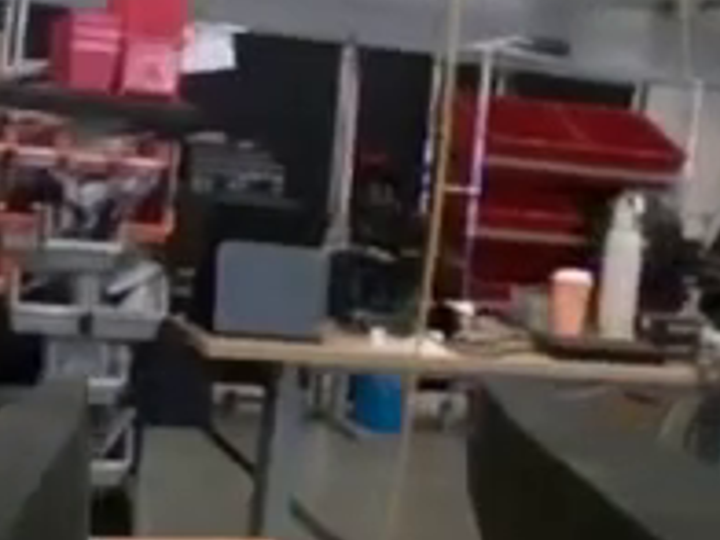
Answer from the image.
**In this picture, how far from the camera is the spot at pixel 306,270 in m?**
2.38 metres.

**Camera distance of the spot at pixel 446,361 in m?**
2.42 metres.

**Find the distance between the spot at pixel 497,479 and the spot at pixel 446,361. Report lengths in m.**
2.33 metres.

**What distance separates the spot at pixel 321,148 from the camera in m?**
5.02 metres.

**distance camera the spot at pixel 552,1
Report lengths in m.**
5.35 metres.

